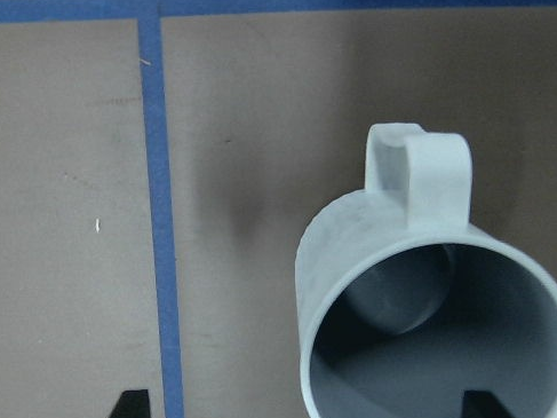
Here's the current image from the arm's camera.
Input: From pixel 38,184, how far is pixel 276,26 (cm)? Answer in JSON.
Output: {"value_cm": 12.8}
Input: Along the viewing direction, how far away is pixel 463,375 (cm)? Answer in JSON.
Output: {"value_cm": 20.8}
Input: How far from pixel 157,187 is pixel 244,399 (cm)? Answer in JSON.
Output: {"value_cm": 11.8}
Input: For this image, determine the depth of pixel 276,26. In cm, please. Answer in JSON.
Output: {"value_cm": 22.5}
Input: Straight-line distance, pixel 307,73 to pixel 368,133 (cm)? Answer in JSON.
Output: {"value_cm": 3.7}
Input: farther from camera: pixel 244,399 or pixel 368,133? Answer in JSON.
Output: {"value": "pixel 244,399"}
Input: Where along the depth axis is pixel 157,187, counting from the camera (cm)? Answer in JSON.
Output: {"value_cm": 24.2}
